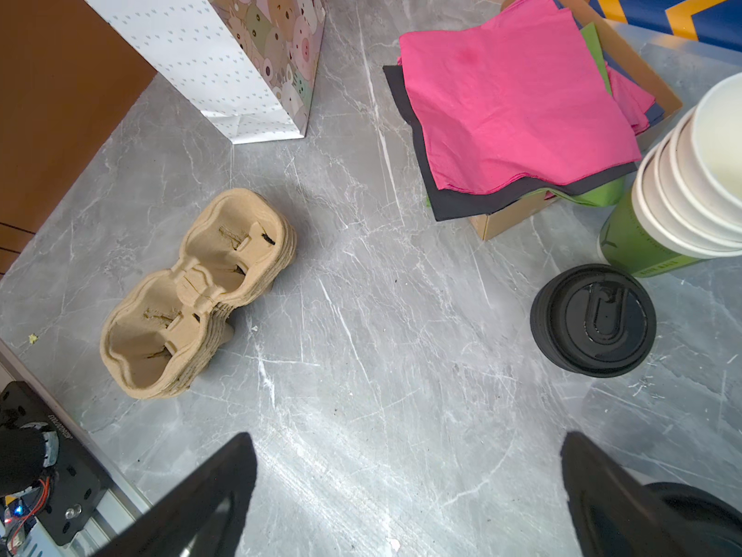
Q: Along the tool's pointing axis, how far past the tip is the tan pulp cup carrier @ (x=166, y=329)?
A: 22.5 cm
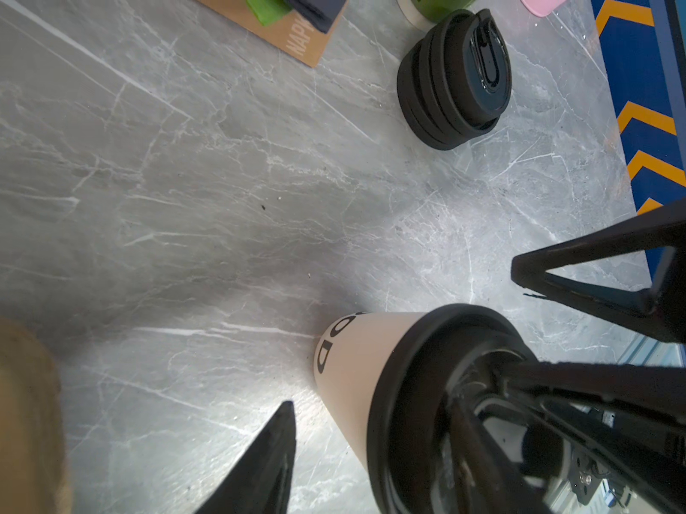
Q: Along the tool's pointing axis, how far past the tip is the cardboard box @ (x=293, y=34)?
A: 16.2 cm
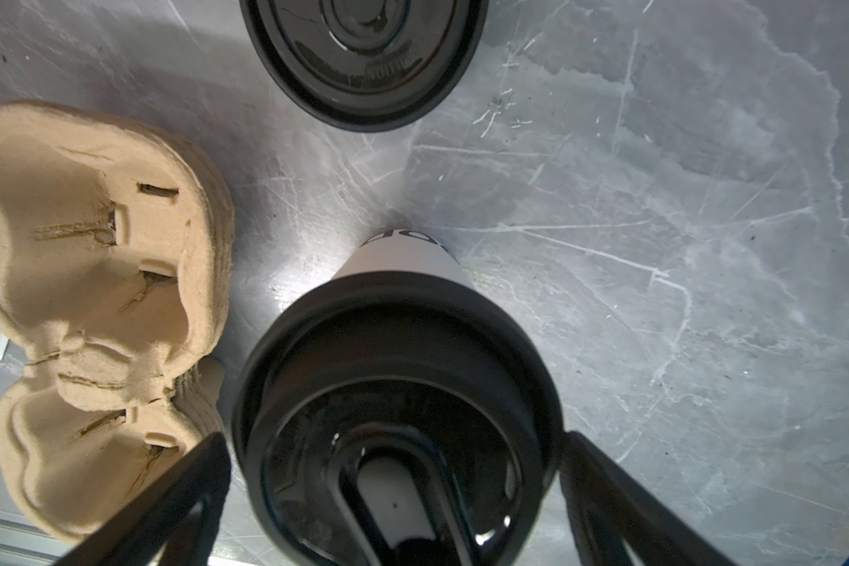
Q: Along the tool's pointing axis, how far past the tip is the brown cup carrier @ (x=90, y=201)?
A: 9.9 cm
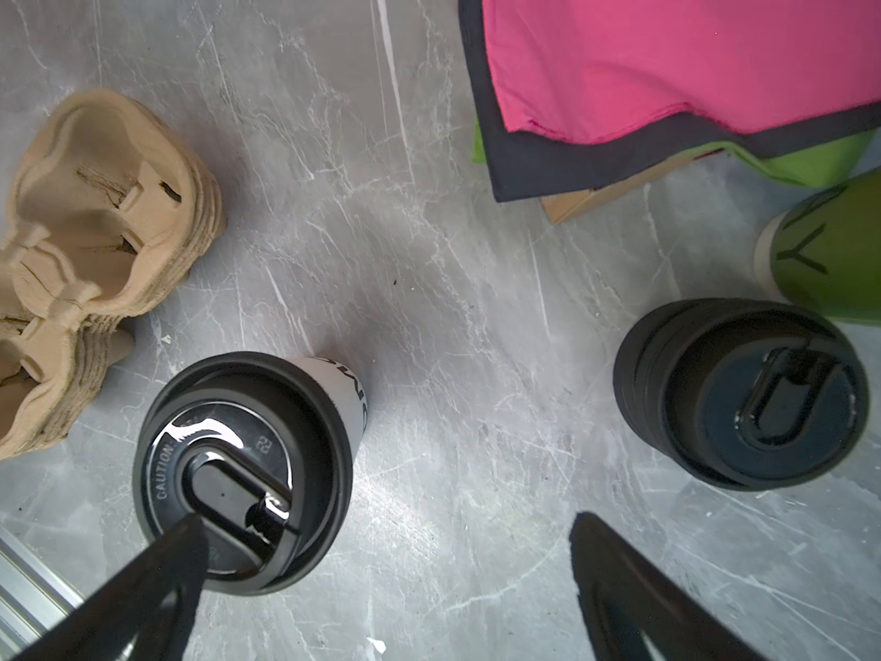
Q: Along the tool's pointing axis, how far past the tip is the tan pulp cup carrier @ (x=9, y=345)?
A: 16.2 cm
